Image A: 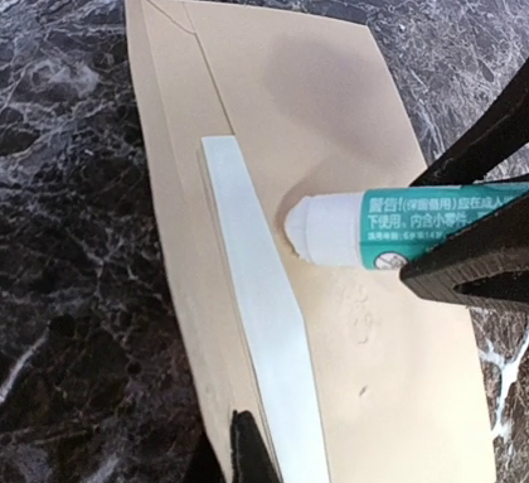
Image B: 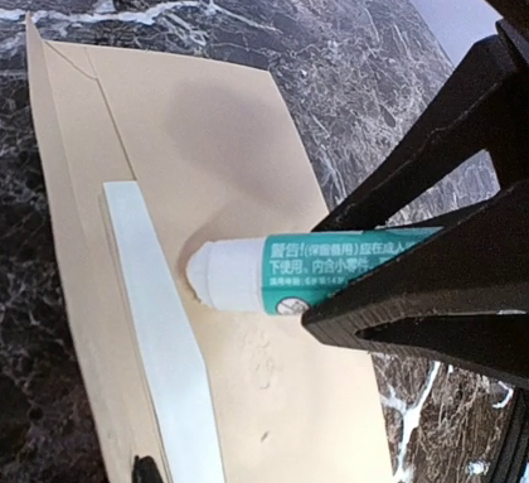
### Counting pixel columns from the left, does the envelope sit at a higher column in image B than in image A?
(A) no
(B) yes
(A) no

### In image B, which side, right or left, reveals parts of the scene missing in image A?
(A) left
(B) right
(B) right

